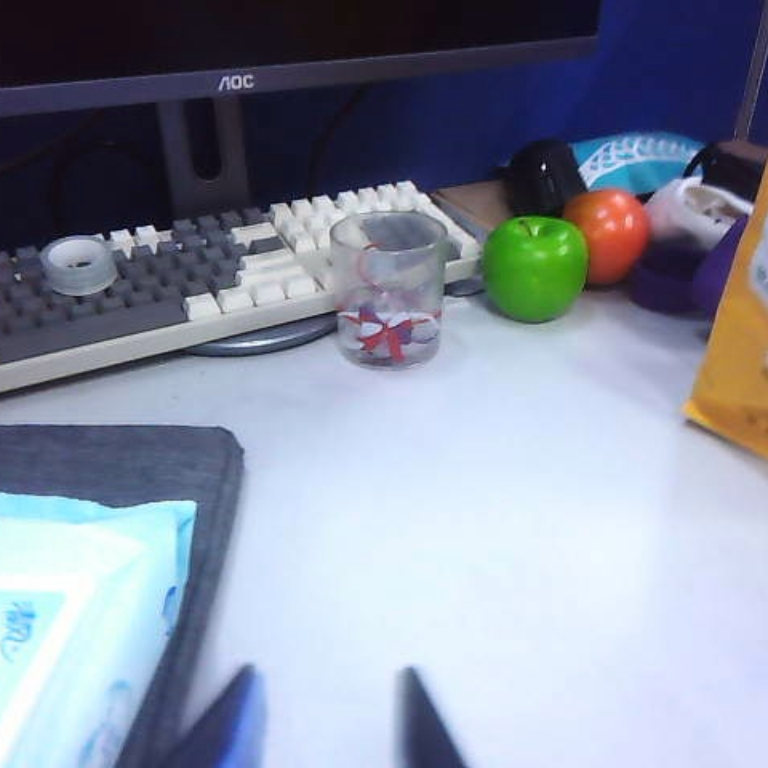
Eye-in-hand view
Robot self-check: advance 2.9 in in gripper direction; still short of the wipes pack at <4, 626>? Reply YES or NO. YES
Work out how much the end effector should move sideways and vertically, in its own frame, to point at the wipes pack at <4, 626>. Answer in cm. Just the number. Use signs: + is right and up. [-12.2, -10.7]
